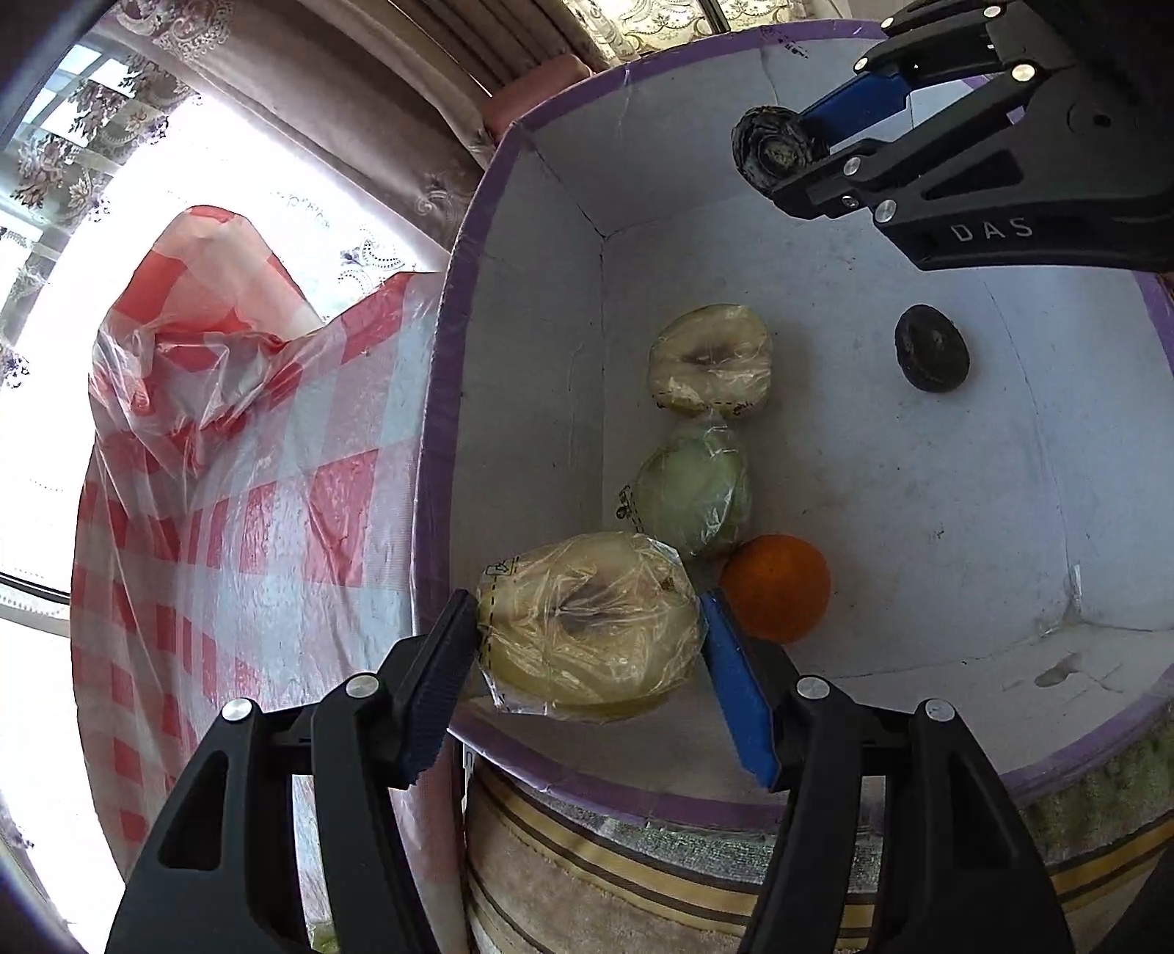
With the red-checked cloth at (242,558) as reference, camera depth of the orange at (776,581): closer.
the depth move for the red-checked cloth at (242,558) to reach the plastic-wrapped pale half fruit at (593,621), relative to the camera, is closer
The orange at (776,581) sits, compared with the plastic-wrapped pale half fruit at (593,621), to the right in the photo.
compared to the red-checked cloth at (242,558), the orange at (776,581) is more to the right in this shot.
